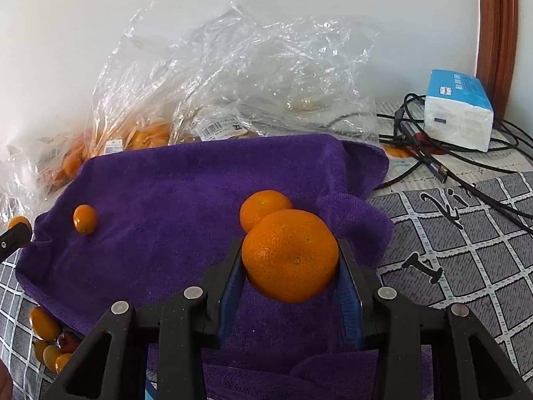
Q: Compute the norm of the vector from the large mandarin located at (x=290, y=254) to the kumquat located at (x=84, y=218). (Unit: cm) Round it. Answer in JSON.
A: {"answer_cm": 24}
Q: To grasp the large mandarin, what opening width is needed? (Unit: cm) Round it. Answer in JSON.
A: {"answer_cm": 4}
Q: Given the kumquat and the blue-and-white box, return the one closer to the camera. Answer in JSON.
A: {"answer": "kumquat"}
